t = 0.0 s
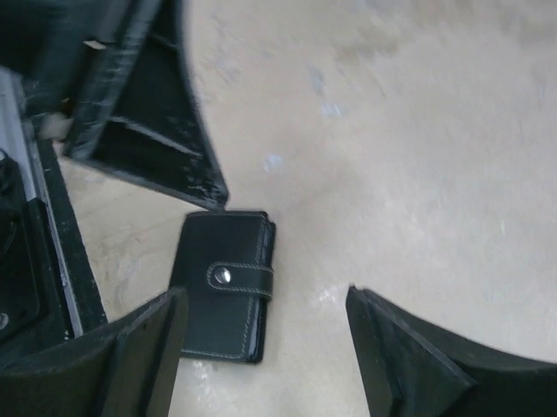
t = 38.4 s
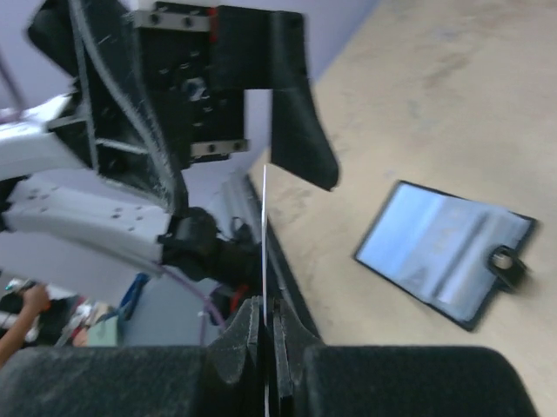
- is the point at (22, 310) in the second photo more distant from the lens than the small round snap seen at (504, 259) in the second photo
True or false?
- true
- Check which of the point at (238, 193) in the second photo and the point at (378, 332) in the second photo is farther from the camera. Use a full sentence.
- Checking the point at (238, 193) in the second photo against the point at (378, 332) in the second photo, the farther from the camera turns out to be the point at (238, 193) in the second photo.
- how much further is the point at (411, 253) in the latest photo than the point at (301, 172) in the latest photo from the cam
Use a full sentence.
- With the point at (301, 172) in the latest photo set to zero depth, the point at (411, 253) in the latest photo sits at 13.4 cm.
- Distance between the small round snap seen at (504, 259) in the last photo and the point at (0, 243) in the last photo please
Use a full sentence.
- The distance from the small round snap seen at (504, 259) in the last photo to the point at (0, 243) in the last photo is 106.6 cm.
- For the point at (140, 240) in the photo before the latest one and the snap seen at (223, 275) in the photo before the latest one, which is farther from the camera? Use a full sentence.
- Of the point at (140, 240) in the photo before the latest one and the snap seen at (223, 275) in the photo before the latest one, the more remote from the camera is the point at (140, 240) in the photo before the latest one.
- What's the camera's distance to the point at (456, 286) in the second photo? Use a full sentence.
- The point at (456, 286) in the second photo appears at a camera distance of 30.6 cm.
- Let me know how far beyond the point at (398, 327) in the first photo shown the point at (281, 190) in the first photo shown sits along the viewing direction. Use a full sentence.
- Behind the point at (398, 327) in the first photo shown, at a greater camera distance, sits the point at (281, 190) in the first photo shown, by 19.4 cm.
